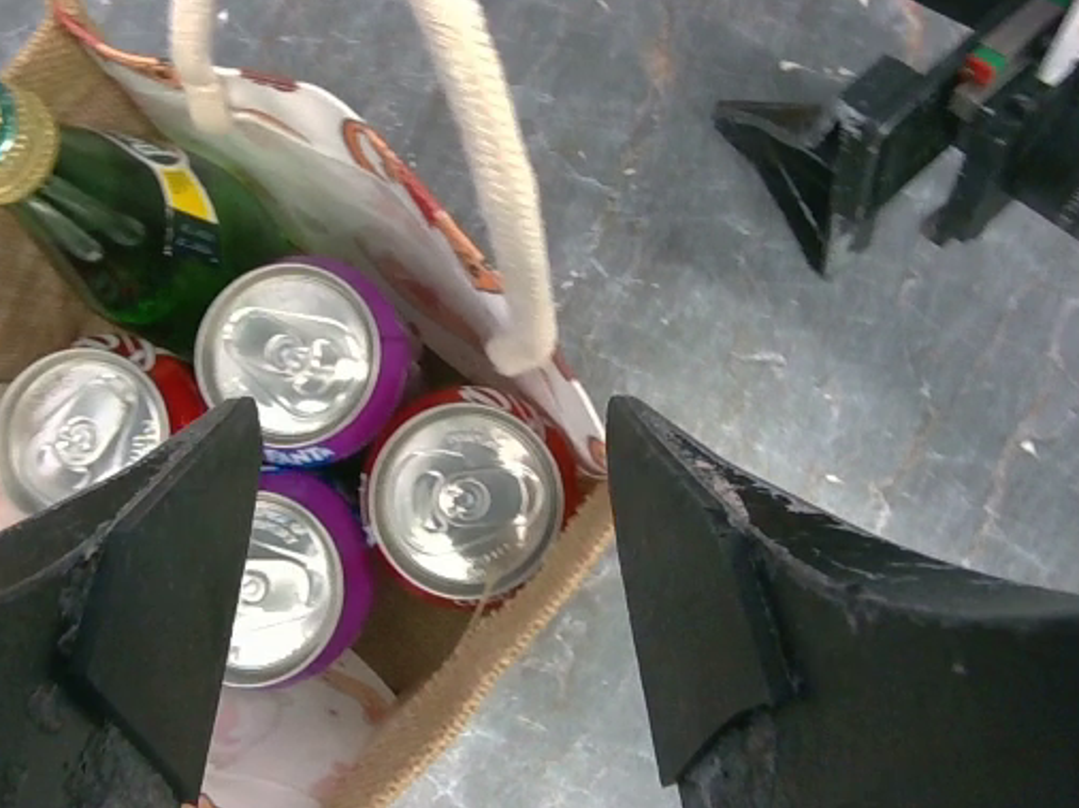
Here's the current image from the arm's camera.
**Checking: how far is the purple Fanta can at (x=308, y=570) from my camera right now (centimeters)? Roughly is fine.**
23 centimeters.

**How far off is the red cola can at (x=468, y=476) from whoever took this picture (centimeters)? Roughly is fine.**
23 centimeters.

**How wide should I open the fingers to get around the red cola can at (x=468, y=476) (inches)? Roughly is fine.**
2 inches.

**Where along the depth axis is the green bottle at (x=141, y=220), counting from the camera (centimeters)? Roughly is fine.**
23 centimeters.

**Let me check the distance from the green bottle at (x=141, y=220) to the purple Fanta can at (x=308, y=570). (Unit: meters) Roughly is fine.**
0.11 meters.

